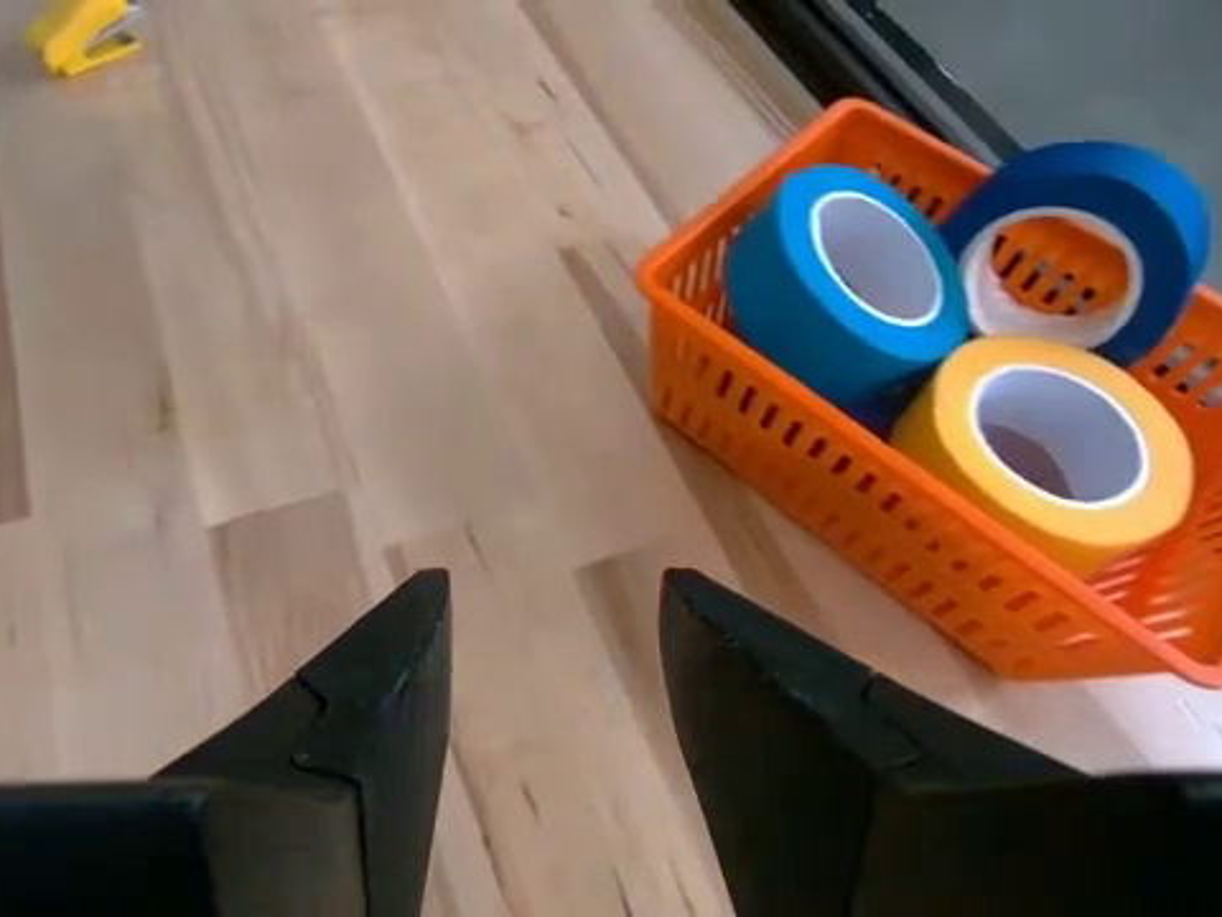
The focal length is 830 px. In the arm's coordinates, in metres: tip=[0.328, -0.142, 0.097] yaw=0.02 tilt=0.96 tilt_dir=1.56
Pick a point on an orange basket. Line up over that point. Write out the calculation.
Orange basket: at (1172, 610)
Spot straight below the gripper: (514, 788)
Error right in the image ≈ 0.150 m
Error up in the image ≈ 0.033 m
Image right, in the arm's axes = (cos(yaw), sin(yaw)) = (cos(0.02), sin(0.02)) = (1.000, 0.020)
Image up, in the arm's axes = (-sin(yaw), cos(yaw)) = (-0.020, 1.000)
Move = error right · image right + error up · image up = 0.150 · (1.000, 0.020) + 0.033 · (-0.020, 1.000) = (0.149, 0.036) m
New position = tip + move = (0.328, -0.142) + (0.149, 0.036) = (0.477, -0.106) m
Distance to move = √(0.149² + 0.036²) = 0.153 m
Lined up already (within 0.02 m)? 0.153 ≥ 0.02, so no
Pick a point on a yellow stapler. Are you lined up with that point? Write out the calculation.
Yellow stapler: at (92, 39)
Spot straight below the gripper: (514, 788)
Error right in the image ≈ -0.164 m
Error up in the image ≈ 0.265 m
Image right, in the arm's axes = (cos(yaw), sin(yaw)) = (cos(0.02), sin(0.02)) = (1.000, 0.020)
Image up, in the arm's axes = (-sin(yaw), cos(yaw)) = (-0.020, 1.000)
Move = error right · image right + error up · image up = -0.164 · (1.000, 0.020) + 0.265 · (-0.020, 1.000) = (-0.169, 0.262) m
New position = tip + move = (0.328, -0.142) + (-0.169, 0.262) = (0.159, 0.120) m
Distance to move = √((-0.169)² + 0.262²) = 0.312 m
Lined up (within 0.02 m)? 0.312 ≥ 0.02, so no
